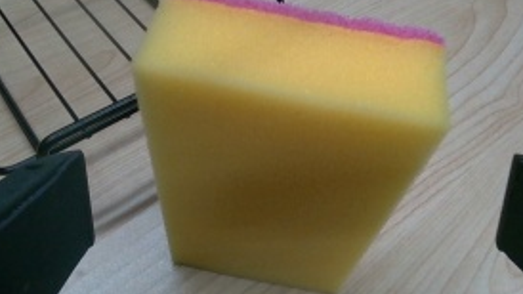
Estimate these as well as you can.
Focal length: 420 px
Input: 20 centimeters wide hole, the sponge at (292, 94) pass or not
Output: Yes.
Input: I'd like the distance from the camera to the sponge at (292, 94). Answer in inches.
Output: 3.5 inches.
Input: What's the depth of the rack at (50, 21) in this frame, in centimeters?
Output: 25.5 centimeters.
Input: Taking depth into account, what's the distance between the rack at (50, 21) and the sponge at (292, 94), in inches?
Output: 8.8 inches.
